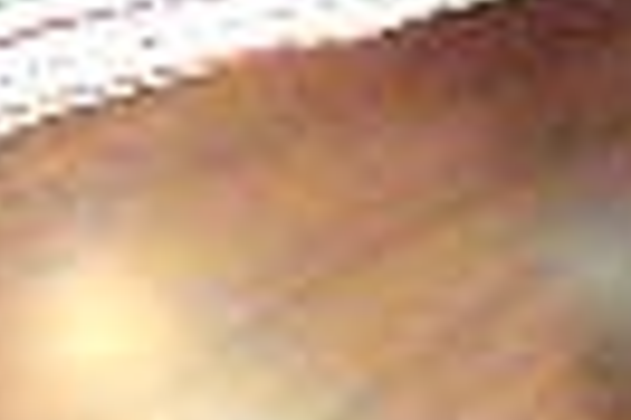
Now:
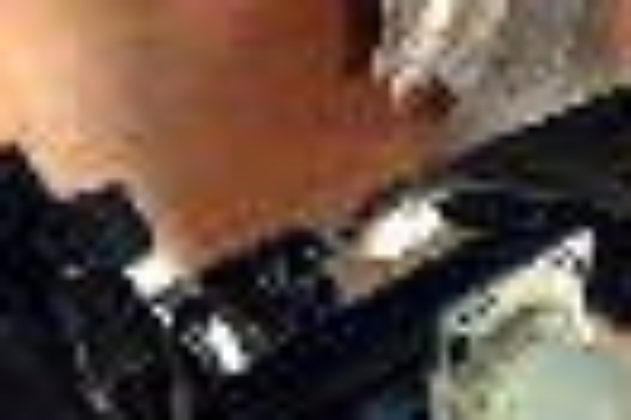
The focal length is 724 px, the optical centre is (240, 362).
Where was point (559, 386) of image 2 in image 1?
out of view
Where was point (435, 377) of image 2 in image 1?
out of view
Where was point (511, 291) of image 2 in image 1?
out of view
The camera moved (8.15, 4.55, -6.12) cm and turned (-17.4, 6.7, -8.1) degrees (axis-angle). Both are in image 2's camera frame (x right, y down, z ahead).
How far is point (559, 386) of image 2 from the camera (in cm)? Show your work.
Match in image 1: out of view, so can't triangulate
Estimated depth ≈ 38.8 cm
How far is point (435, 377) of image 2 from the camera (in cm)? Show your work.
Match in image 1: out of view, so can't triangulate
Estimated depth ≈ 39.9 cm
